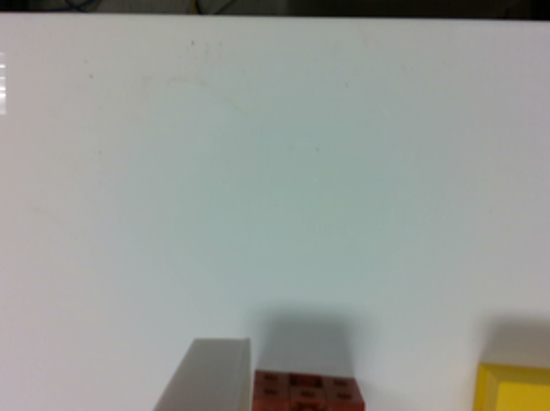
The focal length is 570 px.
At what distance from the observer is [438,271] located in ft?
1.059

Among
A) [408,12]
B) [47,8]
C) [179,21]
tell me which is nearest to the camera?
[179,21]

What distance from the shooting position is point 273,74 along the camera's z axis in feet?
1.040

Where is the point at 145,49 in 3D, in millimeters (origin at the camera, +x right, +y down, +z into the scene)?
(-71, -85, 316)

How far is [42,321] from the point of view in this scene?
32.4cm

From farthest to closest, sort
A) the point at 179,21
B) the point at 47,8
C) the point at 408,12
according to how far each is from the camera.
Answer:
the point at 47,8, the point at 408,12, the point at 179,21

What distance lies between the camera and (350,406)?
289 millimetres

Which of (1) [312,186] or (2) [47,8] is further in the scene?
(2) [47,8]

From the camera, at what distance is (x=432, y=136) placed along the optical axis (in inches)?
12.54

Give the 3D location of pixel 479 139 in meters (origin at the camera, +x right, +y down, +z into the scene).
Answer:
(0.113, -0.036, 0.319)

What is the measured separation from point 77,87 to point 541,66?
253mm

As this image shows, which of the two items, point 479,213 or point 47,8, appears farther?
point 47,8

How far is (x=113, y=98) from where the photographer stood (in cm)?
31.8

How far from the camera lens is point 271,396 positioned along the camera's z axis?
29.1 cm

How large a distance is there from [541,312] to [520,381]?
1.80 inches

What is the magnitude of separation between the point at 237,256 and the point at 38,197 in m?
0.114

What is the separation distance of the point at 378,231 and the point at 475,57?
109mm

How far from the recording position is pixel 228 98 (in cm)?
31.8

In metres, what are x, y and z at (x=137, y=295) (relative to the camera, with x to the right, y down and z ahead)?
(-0.077, 0.050, 0.323)

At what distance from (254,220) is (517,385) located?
0.161m

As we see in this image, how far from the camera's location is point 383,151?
319mm

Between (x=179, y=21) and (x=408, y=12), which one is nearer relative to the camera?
(x=179, y=21)

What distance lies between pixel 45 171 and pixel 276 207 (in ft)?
0.422
